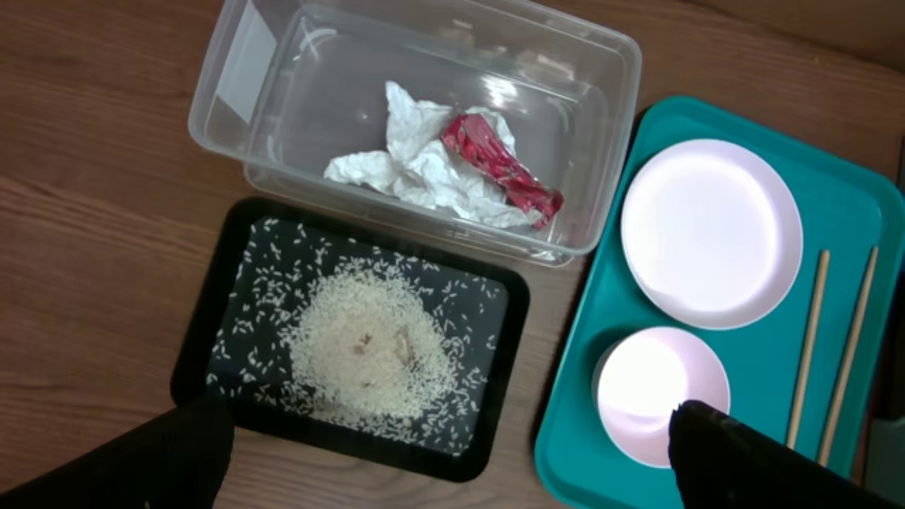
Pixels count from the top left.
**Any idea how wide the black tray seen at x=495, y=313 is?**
I'd say 7.9 inches.

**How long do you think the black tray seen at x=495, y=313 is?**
It comes to about 11.3 inches.

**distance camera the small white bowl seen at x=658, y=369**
It's about 17.6 inches away.

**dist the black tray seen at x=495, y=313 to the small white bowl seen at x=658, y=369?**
Estimated: 6.7 inches.

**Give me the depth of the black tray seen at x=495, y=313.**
About 17.2 inches.

